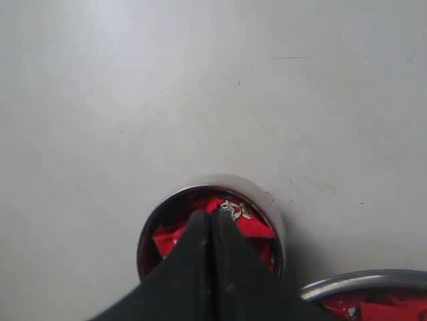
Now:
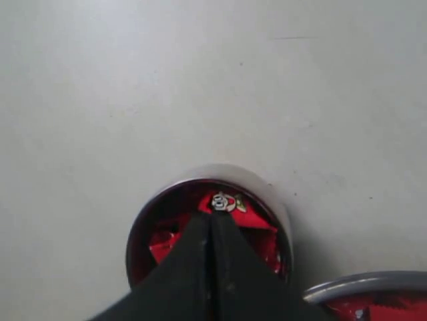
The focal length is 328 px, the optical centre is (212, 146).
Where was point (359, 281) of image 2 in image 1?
[352, 279]
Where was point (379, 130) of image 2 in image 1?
[367, 140]
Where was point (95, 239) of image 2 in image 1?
[106, 246]
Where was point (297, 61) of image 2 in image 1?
[290, 79]
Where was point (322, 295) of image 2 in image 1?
[316, 293]
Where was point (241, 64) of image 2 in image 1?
[238, 82]
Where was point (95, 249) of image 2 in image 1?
[105, 256]
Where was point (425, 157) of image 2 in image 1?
[410, 164]
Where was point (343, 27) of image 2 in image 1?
[331, 47]
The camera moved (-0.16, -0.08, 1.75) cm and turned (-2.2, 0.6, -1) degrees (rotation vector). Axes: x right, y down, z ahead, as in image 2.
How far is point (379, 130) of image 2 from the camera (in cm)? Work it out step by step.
In image 1: (367, 140)
Lens distortion: small
With the camera's turn undone = (367, 140) rotated by (2.2, -0.6, 1) degrees = (363, 130)
Shift in x = 363 − 379 = -16 px
Pixels from centre = 363 − 212 = 151 px
Depth = (focal length × move right − pixels from centre × move ahead) ÷ shift = (328 × (-0.16) − 151 × 1.75) ÷ (-16) = (-52.48 − 264.25) ÷ (-16) = -316.73 ÷ (-16) = 19.8 cm
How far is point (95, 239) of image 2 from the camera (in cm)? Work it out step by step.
In image 1: (106, 246)
Lens distortion: small
With the camera's turn undone = (106, 246) rotated by (2.2, -0.6, 1) degrees = (102, 231)
Shift in y = 231 − 239 = -8 px, too small to triangulate
Depth ≈ 22.2 cm
